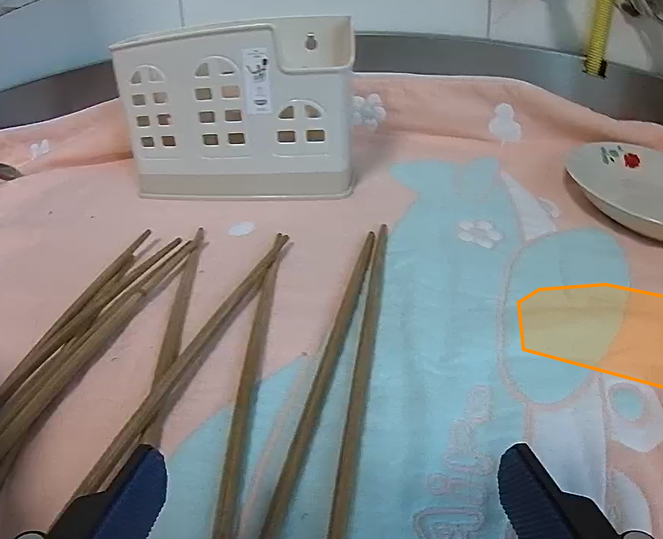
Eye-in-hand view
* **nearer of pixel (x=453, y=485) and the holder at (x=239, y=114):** Pixel (x=453, y=485).
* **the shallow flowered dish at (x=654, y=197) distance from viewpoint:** 363 millimetres.
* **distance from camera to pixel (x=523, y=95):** 432 millimetres.
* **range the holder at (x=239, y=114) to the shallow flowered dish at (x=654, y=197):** 378 millimetres.
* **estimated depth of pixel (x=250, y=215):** 353 millimetres.
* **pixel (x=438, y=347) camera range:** 229 millimetres.
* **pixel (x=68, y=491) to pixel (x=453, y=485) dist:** 165 millimetres.
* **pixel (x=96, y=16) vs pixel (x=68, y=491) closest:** Pixel (x=68, y=491).
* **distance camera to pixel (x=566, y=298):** 257 millimetres.
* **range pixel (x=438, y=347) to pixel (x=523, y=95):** 336 millimetres.
